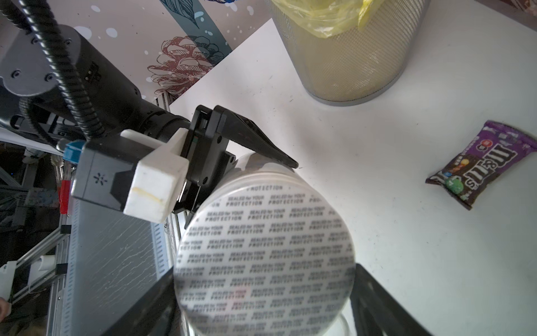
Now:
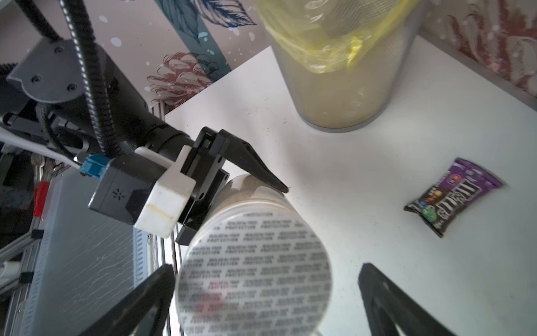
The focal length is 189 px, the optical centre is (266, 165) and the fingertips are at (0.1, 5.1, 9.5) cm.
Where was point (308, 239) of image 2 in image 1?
[327, 217]
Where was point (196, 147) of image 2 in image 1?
[193, 129]
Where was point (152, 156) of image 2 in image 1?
[139, 138]
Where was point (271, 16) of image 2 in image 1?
out of view
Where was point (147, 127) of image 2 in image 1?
[143, 116]
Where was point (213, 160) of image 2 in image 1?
[211, 139]
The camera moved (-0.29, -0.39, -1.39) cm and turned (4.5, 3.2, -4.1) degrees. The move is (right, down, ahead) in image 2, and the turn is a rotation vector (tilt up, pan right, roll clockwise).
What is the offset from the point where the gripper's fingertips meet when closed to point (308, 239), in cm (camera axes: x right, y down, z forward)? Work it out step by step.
Same point in image 1: (327, 217)
Lens distortion: small
With the camera's turn undone = (327, 217) rotated by (-4.5, -3.2, 4.1) degrees = (313, 236)
Parallax in x = 313 − 308 = 5 px, too small to triangulate
Estimated depth ≈ 10.1 cm
Right of the camera ≈ 2.2 cm
Down from the camera ≈ 3.7 cm
Offset = (right, down, depth) − fingertips = (2.2, 3.7, 10.1) − (0.1, 5.1, 9.5) = (2.1, -1.4, 0.6) cm
Between the fingers? maybe
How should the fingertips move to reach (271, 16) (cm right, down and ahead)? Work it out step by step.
Same point in image 1: out of view, so can't triangulate
Estimated depth ≈ 22.0 cm
Right of the camera ≈ 0.5 cm
Down from the camera ≈ -16.2 cm
Offset = (right, down, depth) − fingertips = (0.5, -16.2, 22.0) − (0.1, 5.1, 9.5) = (0.4, -21.3, 12.5) cm
Between the fingers? no
